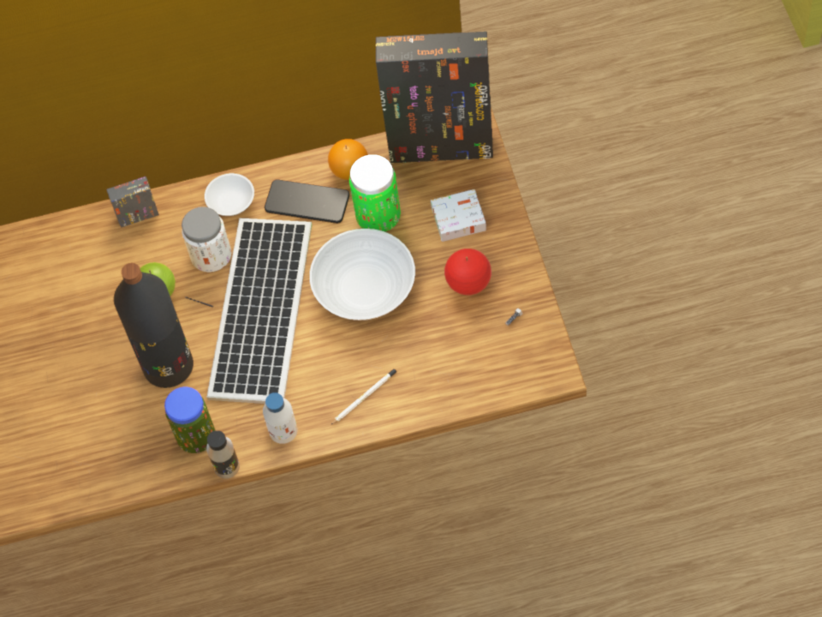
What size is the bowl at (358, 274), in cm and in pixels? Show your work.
Real size ≈ 17.9 cm
Edges: (310, 274), (413, 274)
Size in pixels = 413 - 310 = 103 px
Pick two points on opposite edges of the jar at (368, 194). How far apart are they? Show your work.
Real size ≈ 8.0 cm
Edges: (352, 197), (398, 190)
Size in pixels = √((398 - 352)² + (197 - 190)²) = 47 px
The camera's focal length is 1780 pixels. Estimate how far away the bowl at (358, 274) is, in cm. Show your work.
Depth = focal length × real size / size in pixels = 1780 × 17.9 / 103 = 309.3 cm
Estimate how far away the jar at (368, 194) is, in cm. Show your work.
Depth = focal length × real size / size in pixels = 1780 × 8.0 / 47 = 303.0 cm
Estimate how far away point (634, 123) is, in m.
4.20
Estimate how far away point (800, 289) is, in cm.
394.4
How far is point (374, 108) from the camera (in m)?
3.64
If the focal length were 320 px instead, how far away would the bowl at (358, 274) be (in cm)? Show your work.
Depth = focal length × real size / size in pixels = 320 × 17.9 / 103 = 55.6 cm
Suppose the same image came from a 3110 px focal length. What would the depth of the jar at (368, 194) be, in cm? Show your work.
Depth = focal length × real size / size in pixels = 3110 × 8.0 / 47 = 529.4 cm
